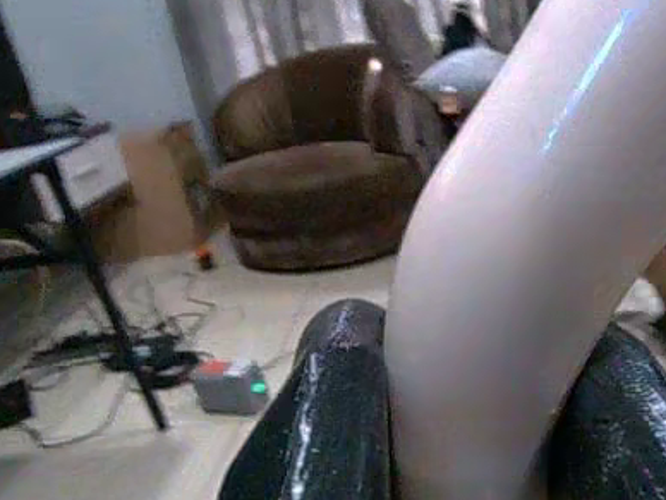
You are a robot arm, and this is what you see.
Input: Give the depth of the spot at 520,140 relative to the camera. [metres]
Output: The depth is 0.062 metres.
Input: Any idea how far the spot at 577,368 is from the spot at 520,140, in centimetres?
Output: 2.4 centimetres or so.
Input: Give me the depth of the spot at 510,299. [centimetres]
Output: Around 6.3 centimetres.
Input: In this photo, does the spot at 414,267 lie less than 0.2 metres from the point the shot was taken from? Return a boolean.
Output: true
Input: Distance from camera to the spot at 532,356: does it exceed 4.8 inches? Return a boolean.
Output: false
